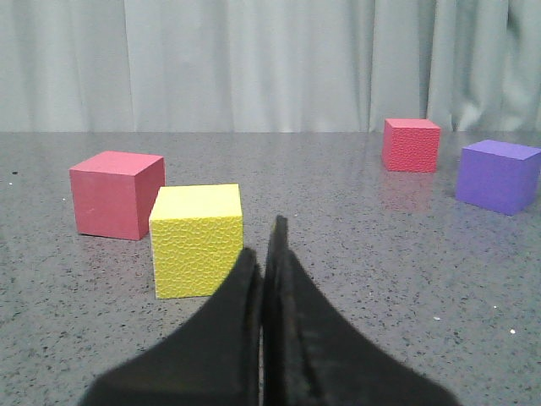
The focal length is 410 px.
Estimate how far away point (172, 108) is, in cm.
77.4
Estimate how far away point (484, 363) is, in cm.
23.1
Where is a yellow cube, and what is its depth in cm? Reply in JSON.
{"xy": [196, 220], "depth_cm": 26.8}
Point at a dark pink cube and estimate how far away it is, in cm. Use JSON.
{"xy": [115, 185], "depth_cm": 35.2}
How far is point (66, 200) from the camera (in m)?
0.457
